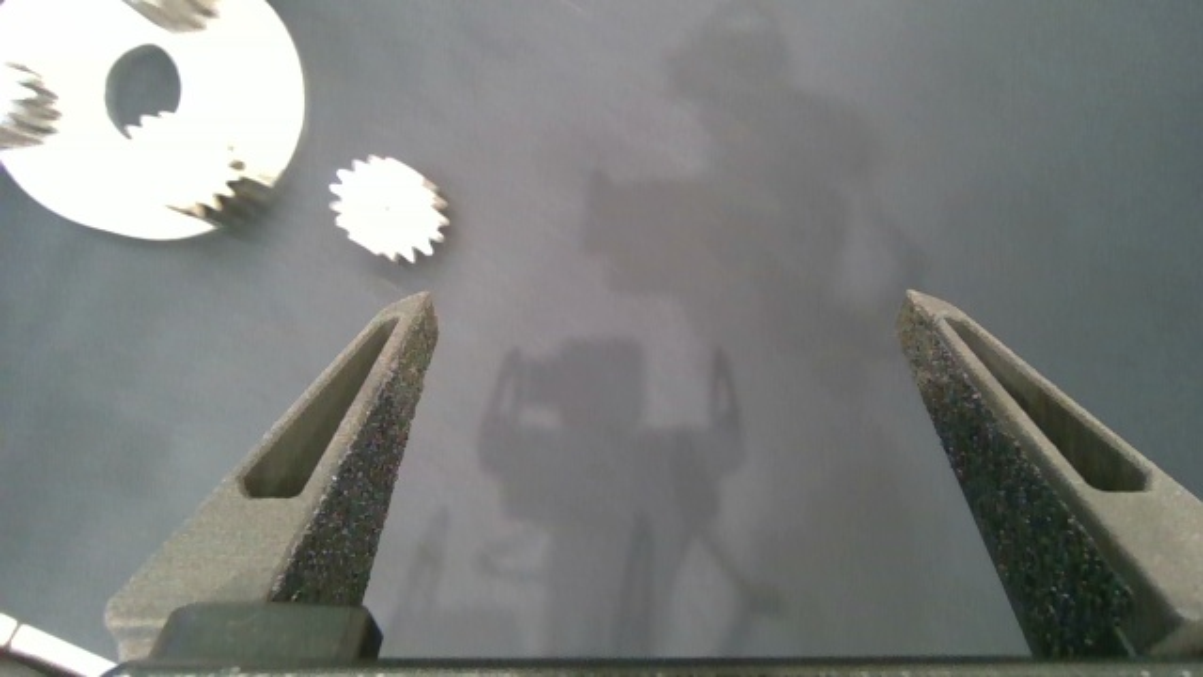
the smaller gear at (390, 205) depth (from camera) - 28.2 centimetres
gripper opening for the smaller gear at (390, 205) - 5.3 centimetres
